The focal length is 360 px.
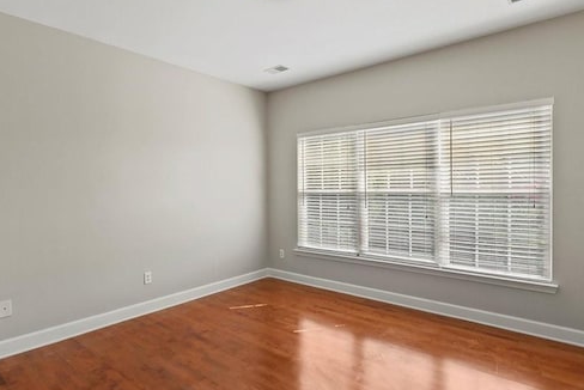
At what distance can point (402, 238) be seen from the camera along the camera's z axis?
13.0 ft

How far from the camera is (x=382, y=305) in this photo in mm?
3949

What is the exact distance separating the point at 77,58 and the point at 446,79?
351 centimetres

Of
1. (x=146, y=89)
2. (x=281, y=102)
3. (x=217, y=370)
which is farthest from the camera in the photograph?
(x=281, y=102)

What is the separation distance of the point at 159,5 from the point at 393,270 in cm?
339

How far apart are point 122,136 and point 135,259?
125 centimetres

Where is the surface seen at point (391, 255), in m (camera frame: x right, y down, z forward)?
(1.10, 0.67, 4.04)

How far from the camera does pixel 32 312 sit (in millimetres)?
2920

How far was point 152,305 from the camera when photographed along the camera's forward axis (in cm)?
378

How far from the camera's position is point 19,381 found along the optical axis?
2416 millimetres

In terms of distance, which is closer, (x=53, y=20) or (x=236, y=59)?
(x=53, y=20)

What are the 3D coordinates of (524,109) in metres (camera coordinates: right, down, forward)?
(2.00, -0.74, 3.15)

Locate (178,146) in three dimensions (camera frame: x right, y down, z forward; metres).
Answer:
(-1.30, -0.56, 4.03)

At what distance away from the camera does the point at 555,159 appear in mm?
3047

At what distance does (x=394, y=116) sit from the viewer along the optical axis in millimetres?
3950

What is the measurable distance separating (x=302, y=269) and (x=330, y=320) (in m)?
1.34

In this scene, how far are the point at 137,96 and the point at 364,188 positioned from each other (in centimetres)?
270

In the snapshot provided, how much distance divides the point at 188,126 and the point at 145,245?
144cm

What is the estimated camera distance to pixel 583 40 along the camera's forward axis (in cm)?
291

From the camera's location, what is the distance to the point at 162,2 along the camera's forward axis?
2.62 m

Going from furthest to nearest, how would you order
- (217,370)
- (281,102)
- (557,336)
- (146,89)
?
(281,102), (146,89), (557,336), (217,370)

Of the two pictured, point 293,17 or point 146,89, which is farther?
point 146,89

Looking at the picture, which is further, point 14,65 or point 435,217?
point 435,217
